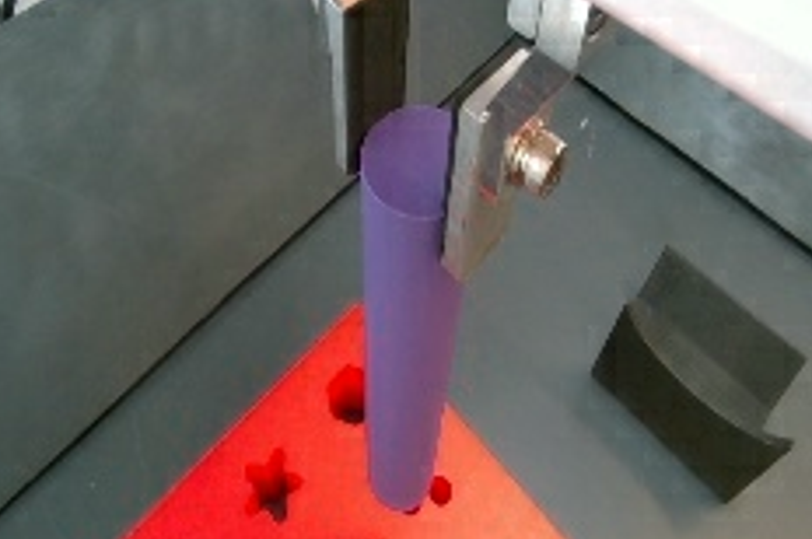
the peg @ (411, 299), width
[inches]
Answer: ~1.1 in
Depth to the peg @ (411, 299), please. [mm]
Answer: ~164 mm
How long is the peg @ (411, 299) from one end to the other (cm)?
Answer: ~15.7 cm
